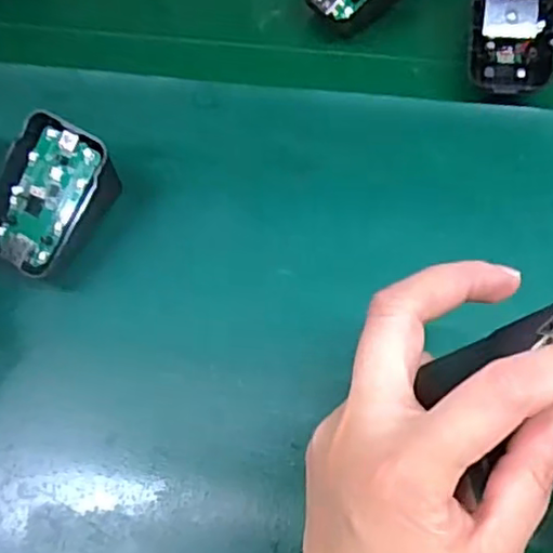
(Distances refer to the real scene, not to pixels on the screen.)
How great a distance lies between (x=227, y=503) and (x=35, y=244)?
0.148 metres

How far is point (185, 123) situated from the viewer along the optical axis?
1.195 ft

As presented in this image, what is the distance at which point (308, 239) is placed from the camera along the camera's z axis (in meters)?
0.342

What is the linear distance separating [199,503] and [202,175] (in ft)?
0.533

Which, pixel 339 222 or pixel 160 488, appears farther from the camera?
pixel 339 222

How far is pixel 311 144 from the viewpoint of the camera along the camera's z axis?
1.181ft

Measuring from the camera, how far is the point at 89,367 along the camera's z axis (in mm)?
323

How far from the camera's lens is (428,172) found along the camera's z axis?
34.6cm

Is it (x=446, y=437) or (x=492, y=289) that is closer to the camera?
(x=446, y=437)

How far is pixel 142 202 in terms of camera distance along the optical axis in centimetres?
35.1

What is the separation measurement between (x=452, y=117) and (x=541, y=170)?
2.04 inches

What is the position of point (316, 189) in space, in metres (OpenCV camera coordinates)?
(0.021, -0.043, 0.352)

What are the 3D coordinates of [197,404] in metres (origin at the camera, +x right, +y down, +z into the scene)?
(-0.036, 0.059, 0.311)

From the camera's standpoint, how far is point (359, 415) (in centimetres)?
19.7

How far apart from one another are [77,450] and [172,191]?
5.33 inches

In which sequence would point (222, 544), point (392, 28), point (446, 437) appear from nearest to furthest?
point (446, 437) < point (222, 544) < point (392, 28)

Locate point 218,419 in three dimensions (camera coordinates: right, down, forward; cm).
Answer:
(-2.7, 6.6, 30.8)

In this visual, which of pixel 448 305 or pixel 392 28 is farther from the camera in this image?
pixel 392 28

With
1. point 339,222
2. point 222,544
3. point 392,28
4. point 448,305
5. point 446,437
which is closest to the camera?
point 446,437

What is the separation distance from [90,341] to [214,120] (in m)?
0.130

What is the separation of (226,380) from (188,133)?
0.131m

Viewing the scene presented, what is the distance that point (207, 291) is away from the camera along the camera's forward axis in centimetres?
33.3

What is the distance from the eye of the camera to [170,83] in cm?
37.4
